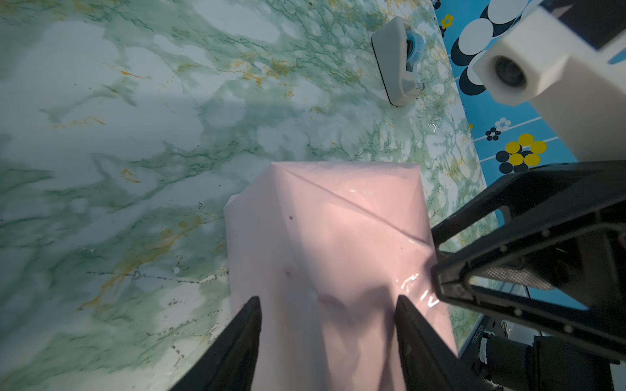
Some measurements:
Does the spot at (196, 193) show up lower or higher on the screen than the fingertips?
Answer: Higher
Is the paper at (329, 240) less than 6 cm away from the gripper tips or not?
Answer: Yep
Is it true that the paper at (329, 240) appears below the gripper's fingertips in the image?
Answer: Nope
